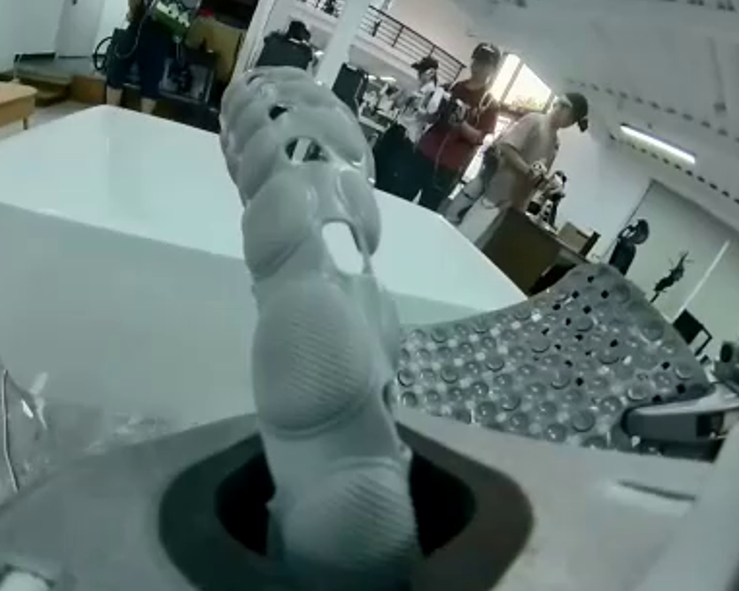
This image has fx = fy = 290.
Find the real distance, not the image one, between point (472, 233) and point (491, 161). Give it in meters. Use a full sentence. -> A straight line from point (472, 233) to point (491, 161) would be 0.449 meters long.
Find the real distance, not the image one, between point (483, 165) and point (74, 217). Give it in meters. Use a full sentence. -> A straight line from point (483, 165) to point (74, 217) would be 1.871 meters long.
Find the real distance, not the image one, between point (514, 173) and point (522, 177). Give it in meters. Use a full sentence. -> A straight line from point (514, 173) to point (522, 177) would be 0.049 meters long.
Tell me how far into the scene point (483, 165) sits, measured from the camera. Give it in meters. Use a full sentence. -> Point (483, 165) has a depth from the camera of 1.626 meters.
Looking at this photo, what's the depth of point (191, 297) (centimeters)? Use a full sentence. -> From the lens, point (191, 297) is about 36.1 centimeters away.
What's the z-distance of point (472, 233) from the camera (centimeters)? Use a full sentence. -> Point (472, 233) appears at a camera distance of 177.2 centimeters.
